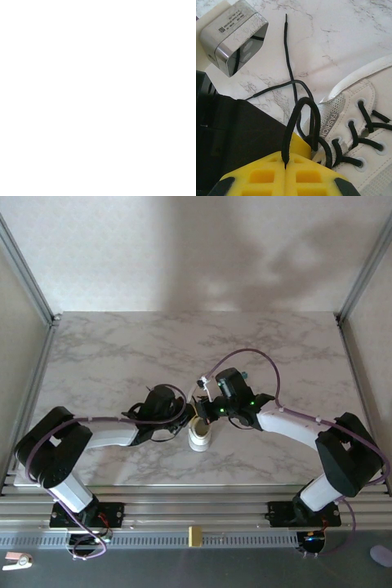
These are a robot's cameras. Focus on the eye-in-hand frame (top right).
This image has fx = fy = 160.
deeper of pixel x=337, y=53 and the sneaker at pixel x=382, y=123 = pixel x=337, y=53
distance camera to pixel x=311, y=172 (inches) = 2.8
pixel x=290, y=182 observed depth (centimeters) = 6.1
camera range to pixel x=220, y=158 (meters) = 0.088
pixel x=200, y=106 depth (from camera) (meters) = 0.075
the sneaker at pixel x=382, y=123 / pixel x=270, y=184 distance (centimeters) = 10.8
